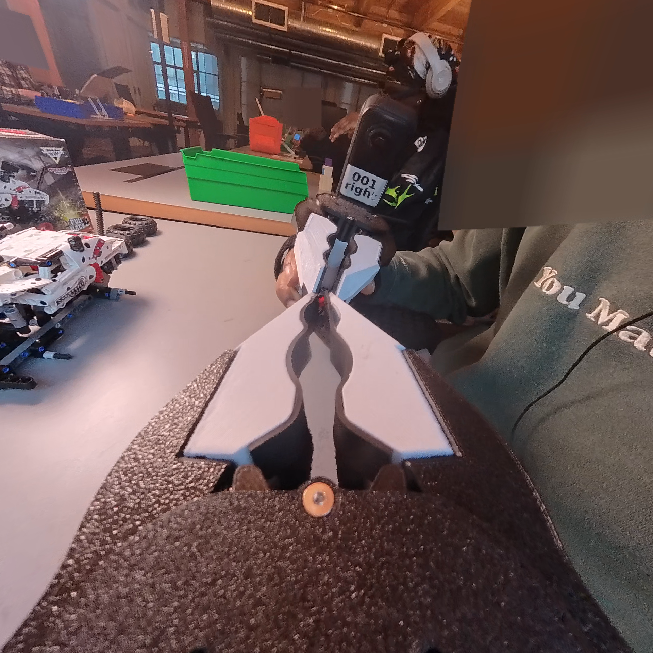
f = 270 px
What is the direct line distance between pixel (207, 434) and pixel (53, 106) in millimeters? Return JSON. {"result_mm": 3478}
Am I right that pixel (53, 106) is closer to the camera than pixel (207, 434), or not? Return JSON. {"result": false}
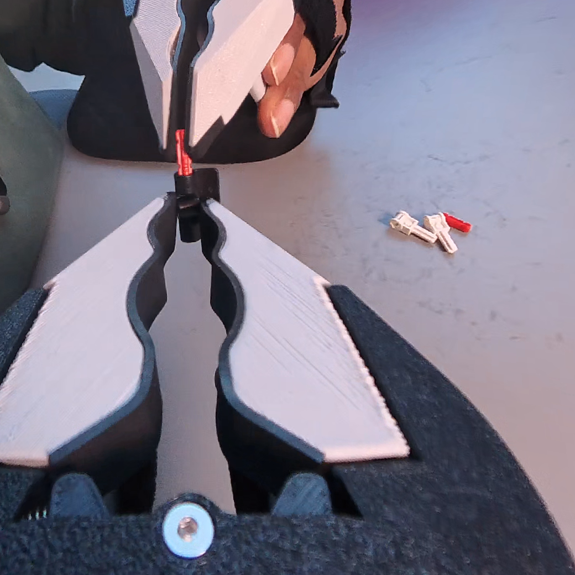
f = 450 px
What is the direct line distance between pixel (570, 90) and pixel (106, 351) in millimeters? Return JSON. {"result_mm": 342}
Am I right that pixel (401, 23) is closer to the camera than pixel (570, 90), or not? Return JSON. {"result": false}
